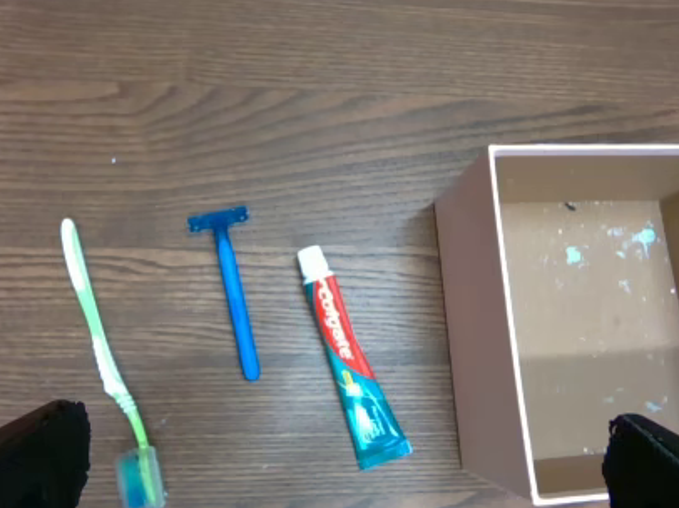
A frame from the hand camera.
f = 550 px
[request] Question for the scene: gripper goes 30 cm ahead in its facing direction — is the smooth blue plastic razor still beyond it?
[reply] No
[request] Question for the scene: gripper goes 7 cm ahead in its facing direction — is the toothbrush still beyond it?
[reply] Yes
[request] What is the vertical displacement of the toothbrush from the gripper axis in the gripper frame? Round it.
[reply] Down: 19 cm
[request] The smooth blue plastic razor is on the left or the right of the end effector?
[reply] Left
